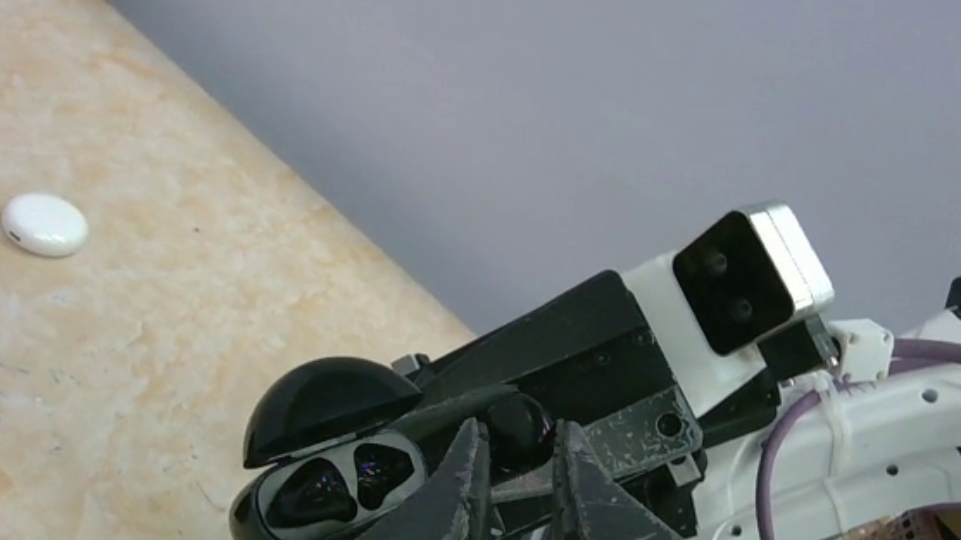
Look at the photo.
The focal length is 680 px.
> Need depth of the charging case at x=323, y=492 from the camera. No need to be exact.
Depth: 15 centimeters.
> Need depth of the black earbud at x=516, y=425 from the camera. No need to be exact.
Depth: 14 centimeters.
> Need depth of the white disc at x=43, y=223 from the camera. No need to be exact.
Depth: 45 centimeters.
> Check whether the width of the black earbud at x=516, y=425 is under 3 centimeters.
Yes
